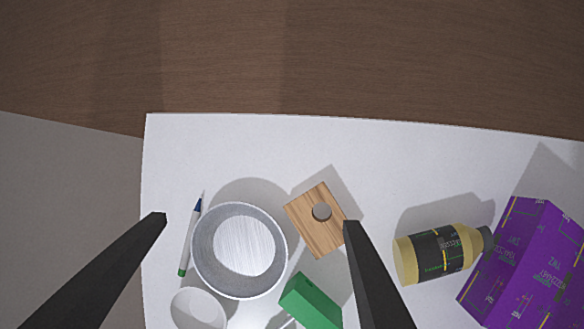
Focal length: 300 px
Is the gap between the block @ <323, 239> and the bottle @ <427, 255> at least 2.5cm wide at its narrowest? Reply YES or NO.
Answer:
YES
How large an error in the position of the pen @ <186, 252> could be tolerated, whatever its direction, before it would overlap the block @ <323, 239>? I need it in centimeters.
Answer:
Approximately 10.4cm
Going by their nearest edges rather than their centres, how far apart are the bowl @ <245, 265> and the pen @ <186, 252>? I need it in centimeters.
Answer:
Approximately 1.4cm
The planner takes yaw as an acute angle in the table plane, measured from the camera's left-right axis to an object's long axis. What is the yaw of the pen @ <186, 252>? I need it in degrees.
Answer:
Approximately 72°
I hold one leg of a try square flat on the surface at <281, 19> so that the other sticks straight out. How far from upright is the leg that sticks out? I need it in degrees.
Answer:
Approximately 0°
